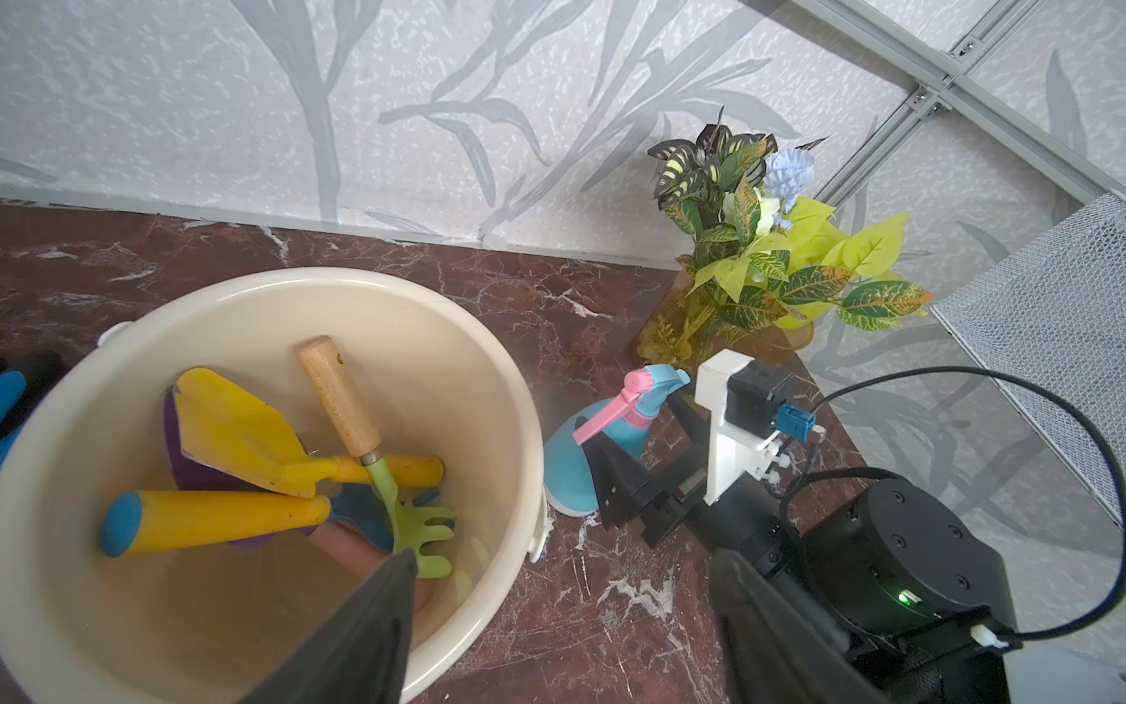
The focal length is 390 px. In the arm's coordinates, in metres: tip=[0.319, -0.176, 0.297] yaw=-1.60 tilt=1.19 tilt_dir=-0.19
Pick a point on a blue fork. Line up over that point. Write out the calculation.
Blue fork: pixel (360, 506)
Where the gripper would land: (471, 629)
Offset right in the image ~ -0.068 m
Offset up in the image ~ 0.080 m
Image right, in the arm's axes = (cos(yaw), sin(yaw)) = (cos(-1.60), sin(-1.60)) = (-0.029, -1.000)
Image up, in the arm's axes = (-sin(yaw), cos(yaw)) = (1.000, -0.029)
Move = offset right * image right + offset up * image up = -0.068 * (-0.029, -1.000) + 0.080 * (1.000, -0.029) = (0.082, 0.066) m
New position = tip + move = (0.319, -0.176) + (0.082, 0.066) = (0.401, -0.110) m
Length of the move = sqrt(0.082**2 + 0.066**2) = 0.105 m
Already lined up (within 0.02 m)? 0.105 >= 0.02, so no
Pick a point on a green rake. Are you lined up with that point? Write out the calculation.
Green rake: pixel (421, 530)
Where the gripper would land: (471, 629)
Offset right in the image ~ -0.022 m
Offset up in the image ~ 0.075 m
Image right, in the arm's axes = (cos(yaw), sin(yaw)) = (cos(-1.60), sin(-1.60)) = (-0.029, -1.000)
Image up, in the arm's axes = (-sin(yaw), cos(yaw)) = (1.000, -0.029)
Move = offset right * image right + offset up * image up = -0.022 * (-0.029, -1.000) + 0.075 * (1.000, -0.029) = (0.076, 0.020) m
New position = tip + move = (0.319, -0.176) + (0.076, 0.020) = (0.395, -0.156) m
Length of the move = sqrt(0.076**2 + 0.020**2) = 0.079 m
Lined up (within 0.02 m)? 0.079 >= 0.02, so no
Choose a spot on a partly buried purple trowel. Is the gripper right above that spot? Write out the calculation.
Partly buried purple trowel: pixel (173, 463)
Where the gripper would land: (471, 629)
Offset right in the image ~ -0.150 m
Offset up in the image ~ 0.063 m
Image right, in the arm's axes = (cos(yaw), sin(yaw)) = (cos(-1.60), sin(-1.60)) = (-0.029, -1.000)
Image up, in the arm's axes = (-sin(yaw), cos(yaw)) = (1.000, -0.029)
Move = offset right * image right + offset up * image up = -0.150 * (-0.029, -1.000) + 0.063 * (1.000, -0.029) = (0.067, 0.148) m
New position = tip + move = (0.319, -0.176) + (0.067, 0.148) = (0.386, -0.028) m
Length of the move = sqrt(0.067**2 + 0.148**2) = 0.162 m
Lined up (within 0.02 m)? 0.162 >= 0.02, so no
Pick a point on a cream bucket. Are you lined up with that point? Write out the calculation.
Cream bucket: pixel (366, 279)
Where the gripper would land: (471, 629)
Offset right in the image ~ -0.092 m
Offset up in the image ~ 0.170 m
Image right, in the arm's axes = (cos(yaw), sin(yaw)) = (cos(-1.60), sin(-1.60)) = (-0.029, -1.000)
Image up, in the arm's axes = (-sin(yaw), cos(yaw)) = (1.000, -0.029)
Move = offset right * image right + offset up * image up = -0.092 * (-0.029, -1.000) + 0.170 * (1.000, -0.029) = (0.173, 0.087) m
New position = tip + move = (0.319, -0.176) + (0.173, 0.087) = (0.492, -0.089) m
Length of the move = sqrt(0.173**2 + 0.087**2) = 0.194 m
Lined up (within 0.02 m)? 0.194 >= 0.02, so no
